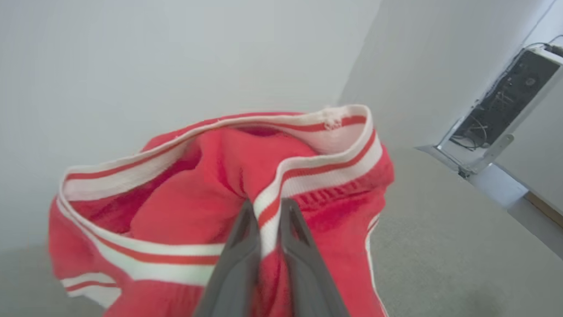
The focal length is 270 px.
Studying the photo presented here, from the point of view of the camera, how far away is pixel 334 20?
1.668ft

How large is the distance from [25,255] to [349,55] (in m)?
0.625

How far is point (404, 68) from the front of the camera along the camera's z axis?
2.320 ft

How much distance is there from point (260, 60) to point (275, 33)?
52 mm

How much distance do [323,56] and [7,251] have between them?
1.874 ft

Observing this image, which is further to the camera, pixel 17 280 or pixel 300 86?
pixel 300 86

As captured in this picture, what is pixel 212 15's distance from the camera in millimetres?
390

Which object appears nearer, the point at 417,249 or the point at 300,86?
the point at 417,249

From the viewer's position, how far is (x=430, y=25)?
0.649m

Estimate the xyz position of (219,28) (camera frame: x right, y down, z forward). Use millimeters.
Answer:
(-94, -198, 406)

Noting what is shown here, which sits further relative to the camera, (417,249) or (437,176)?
(437,176)

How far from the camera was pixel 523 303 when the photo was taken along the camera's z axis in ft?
1.417

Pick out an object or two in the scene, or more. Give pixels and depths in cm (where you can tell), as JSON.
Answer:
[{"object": "garment", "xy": [170, 229]}, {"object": "wall", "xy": [88, 38], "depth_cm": 31.6}]

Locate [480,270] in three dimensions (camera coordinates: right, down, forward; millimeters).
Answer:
(336, 190, 456)

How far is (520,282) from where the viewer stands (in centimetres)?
46.9

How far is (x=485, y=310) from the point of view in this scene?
0.395 metres

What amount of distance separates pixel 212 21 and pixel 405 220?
0.471 meters

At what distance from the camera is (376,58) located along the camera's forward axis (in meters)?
0.635
